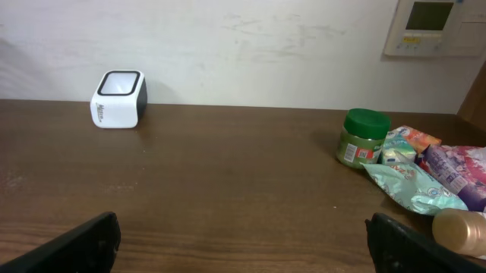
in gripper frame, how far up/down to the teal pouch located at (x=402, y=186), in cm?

13.3 cm down.

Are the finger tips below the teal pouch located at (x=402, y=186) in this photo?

Yes.

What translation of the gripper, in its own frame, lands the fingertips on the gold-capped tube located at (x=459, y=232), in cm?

23.2 cm to the right, then 13.0 cm down, then 12.3 cm forward.

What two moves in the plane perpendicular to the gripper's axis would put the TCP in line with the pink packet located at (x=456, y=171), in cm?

28.9 cm to the right, then 10.9 cm down.

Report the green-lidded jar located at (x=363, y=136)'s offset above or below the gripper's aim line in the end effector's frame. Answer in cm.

8.8 cm down.

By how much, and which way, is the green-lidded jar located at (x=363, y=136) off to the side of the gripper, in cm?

18.7 cm to the right.

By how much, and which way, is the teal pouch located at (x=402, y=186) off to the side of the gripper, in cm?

22.2 cm to the right.

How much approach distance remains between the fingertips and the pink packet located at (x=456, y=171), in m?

0.210 m.

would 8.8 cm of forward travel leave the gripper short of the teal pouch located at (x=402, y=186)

Yes.

